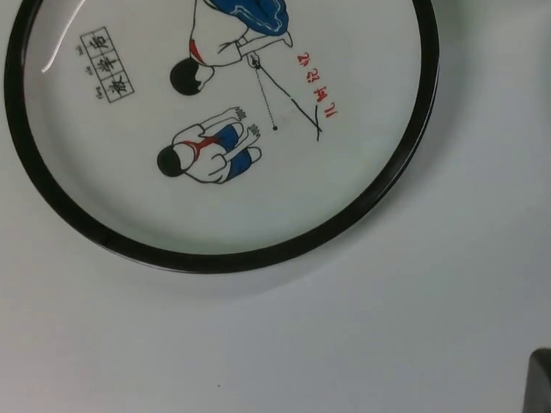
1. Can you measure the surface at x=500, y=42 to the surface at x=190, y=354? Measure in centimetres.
19.9 centimetres
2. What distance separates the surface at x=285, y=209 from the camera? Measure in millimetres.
288 millimetres
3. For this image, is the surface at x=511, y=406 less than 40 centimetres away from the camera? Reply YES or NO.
YES
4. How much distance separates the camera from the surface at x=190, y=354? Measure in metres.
0.285 metres
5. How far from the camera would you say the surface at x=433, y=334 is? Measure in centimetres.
27.4 centimetres
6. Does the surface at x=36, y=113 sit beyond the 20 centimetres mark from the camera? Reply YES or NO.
YES
